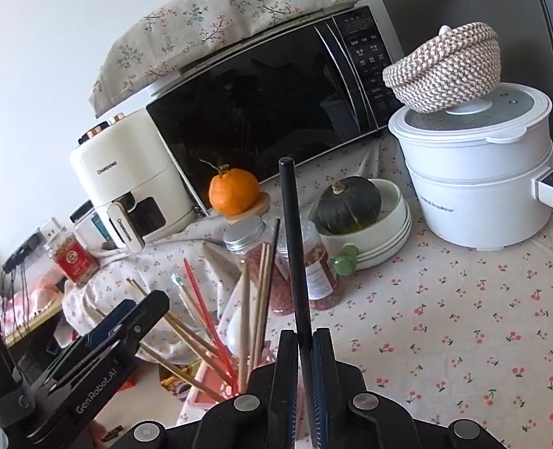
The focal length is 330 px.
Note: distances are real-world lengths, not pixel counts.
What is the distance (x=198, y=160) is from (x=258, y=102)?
14.9 centimetres

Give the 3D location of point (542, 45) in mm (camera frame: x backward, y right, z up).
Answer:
(-317, 393, 294)

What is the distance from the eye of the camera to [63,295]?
77.0 centimetres

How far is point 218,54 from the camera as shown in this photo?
0.510 meters

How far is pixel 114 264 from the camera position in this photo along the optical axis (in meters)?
0.712

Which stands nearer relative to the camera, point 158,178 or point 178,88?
point 178,88

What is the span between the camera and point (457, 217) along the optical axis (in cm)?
36.8

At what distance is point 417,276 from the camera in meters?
0.407

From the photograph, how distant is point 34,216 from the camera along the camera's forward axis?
3.004 feet

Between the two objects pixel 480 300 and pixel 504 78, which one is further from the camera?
pixel 504 78

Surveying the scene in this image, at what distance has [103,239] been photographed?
790 mm

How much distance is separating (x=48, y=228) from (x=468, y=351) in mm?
1194

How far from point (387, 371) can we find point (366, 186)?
0.263m

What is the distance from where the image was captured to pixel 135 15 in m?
0.711

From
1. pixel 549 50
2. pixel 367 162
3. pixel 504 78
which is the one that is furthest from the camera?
pixel 367 162

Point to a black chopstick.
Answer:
[294, 248]

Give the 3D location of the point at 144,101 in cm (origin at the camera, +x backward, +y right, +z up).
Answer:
(-66.9, -30.5, 28.7)

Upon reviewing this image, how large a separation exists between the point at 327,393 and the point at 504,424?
0.263m
